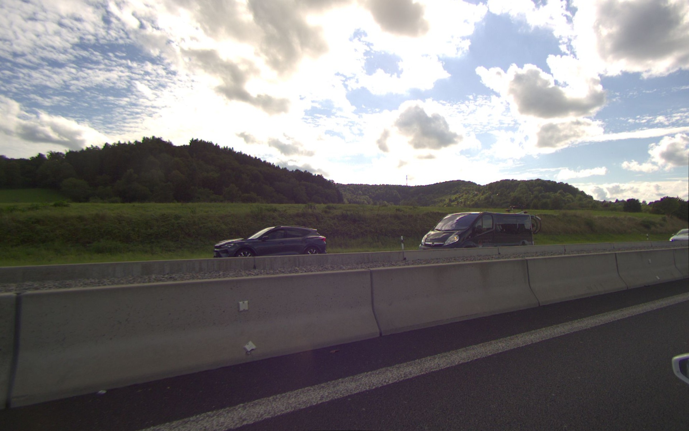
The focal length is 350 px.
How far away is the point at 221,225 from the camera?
22814mm

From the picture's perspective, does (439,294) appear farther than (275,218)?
No

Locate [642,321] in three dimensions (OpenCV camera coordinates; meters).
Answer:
(4.47, 1.51, 5.34)

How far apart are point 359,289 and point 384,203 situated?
114ft

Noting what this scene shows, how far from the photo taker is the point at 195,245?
21.1m

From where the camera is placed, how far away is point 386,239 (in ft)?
91.5

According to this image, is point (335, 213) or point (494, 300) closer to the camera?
point (494, 300)

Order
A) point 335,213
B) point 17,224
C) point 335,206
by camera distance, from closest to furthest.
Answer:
point 17,224 < point 335,213 < point 335,206

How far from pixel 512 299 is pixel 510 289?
203mm

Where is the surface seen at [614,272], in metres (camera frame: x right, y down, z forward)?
(6.29, 1.23, 8.32)

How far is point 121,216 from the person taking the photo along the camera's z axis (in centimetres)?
2098

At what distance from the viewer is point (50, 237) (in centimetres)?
1820

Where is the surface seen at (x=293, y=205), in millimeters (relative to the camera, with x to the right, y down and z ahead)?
(-4892, -1068, 32321)

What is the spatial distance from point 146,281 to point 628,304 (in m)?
7.93

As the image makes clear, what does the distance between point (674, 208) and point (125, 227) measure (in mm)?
95932

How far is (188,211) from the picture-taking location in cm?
2473

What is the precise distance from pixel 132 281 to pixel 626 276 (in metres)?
10.3

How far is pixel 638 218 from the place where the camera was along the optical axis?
57717 millimetres

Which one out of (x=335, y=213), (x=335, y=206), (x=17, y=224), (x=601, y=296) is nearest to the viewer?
(x=601, y=296)

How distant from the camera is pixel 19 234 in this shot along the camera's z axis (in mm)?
17648

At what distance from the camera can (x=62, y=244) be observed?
1812cm

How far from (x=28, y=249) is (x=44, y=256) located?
131cm

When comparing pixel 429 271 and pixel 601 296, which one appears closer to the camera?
pixel 429 271
